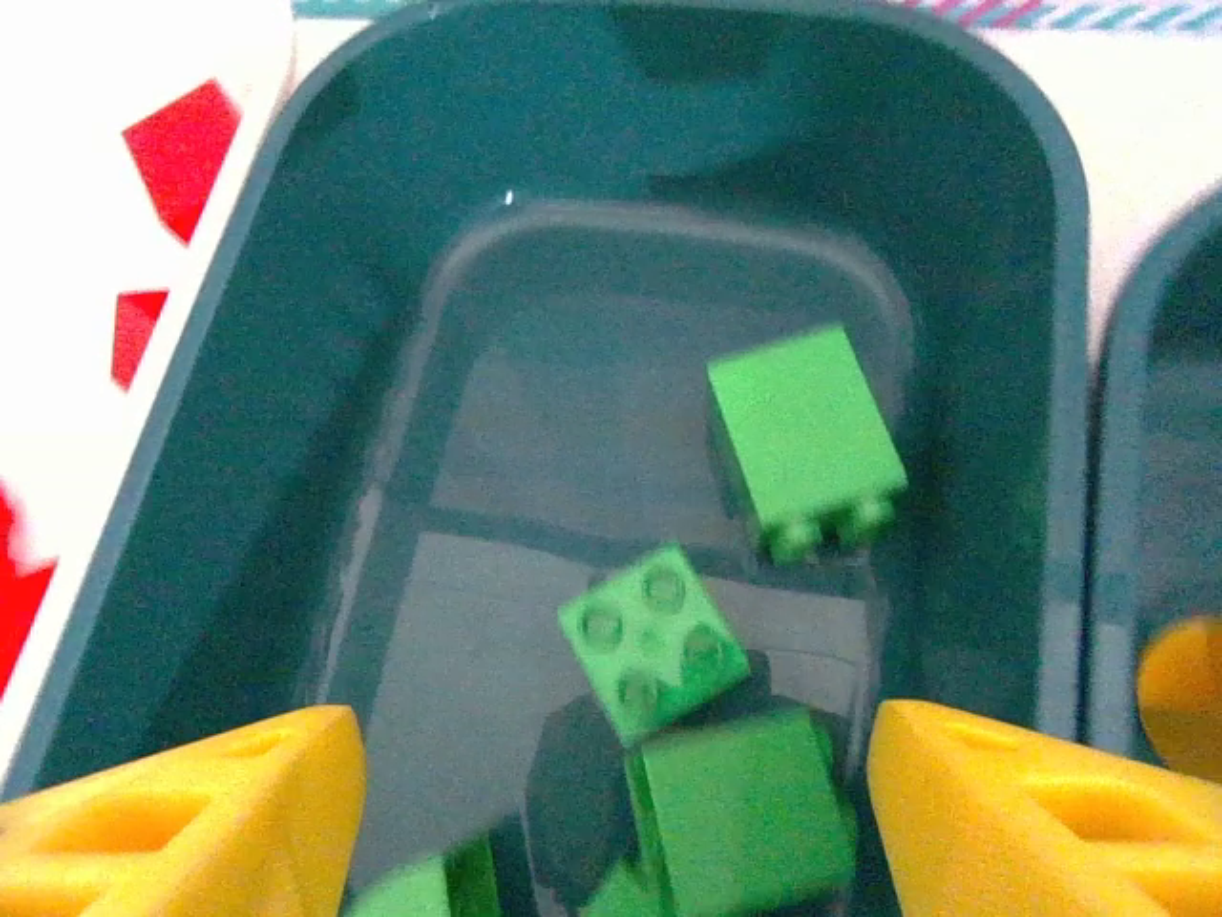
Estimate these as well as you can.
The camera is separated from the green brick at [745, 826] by 6.0 inches.
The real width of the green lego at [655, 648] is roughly 1.2 inches.
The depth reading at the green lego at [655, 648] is 6.4 inches.
